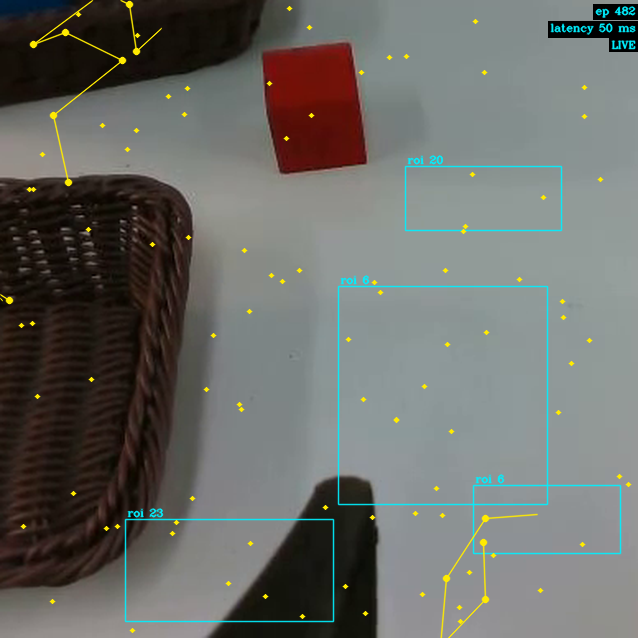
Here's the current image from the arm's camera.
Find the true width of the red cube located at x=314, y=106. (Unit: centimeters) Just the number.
5.0
